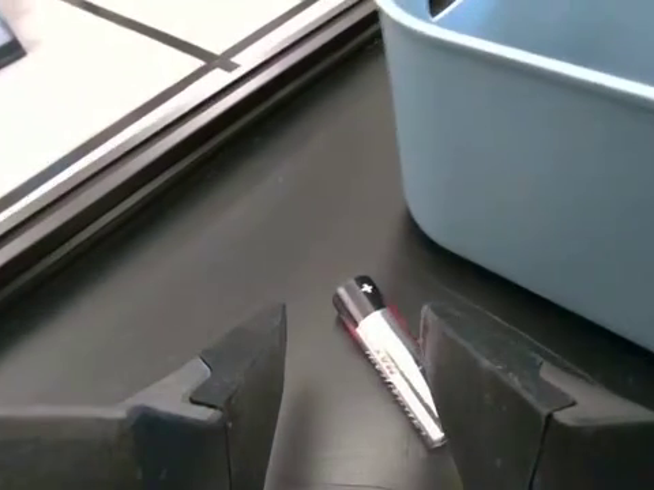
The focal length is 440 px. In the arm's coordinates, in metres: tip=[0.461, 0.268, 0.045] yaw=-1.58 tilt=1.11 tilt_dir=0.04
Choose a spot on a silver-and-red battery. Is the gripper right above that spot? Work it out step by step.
Silver-and-red battery: pixel (390, 357)
Spot straight below the gripper: (358, 378)
Gap right in the image ≈ 0.010 m
Gap up in the image ≈ 0.002 m
Image right, in the arm's axes = (cos(yaw), sin(yaw)) = (cos(-1.58), sin(-1.58)) = (-0.009, -1.000)
Image up, in the arm's axes = (-sin(yaw), cos(yaw)) = (1.000, -0.009)
Move = gap right × image right + gap up × image up = 0.010 × (-0.009, -1.000) + 0.002 × (1.000, -0.009) = (0.002, -0.010) m
Target = tip + move = (0.461, 0.268) + (0.002, -0.010) = (0.463, 0.258) m
Distance to move = √(0.002² + (-0.010)²) = 0.010 m
Lined up (within 0.02 m)? 0.010 < 0.02, so yes
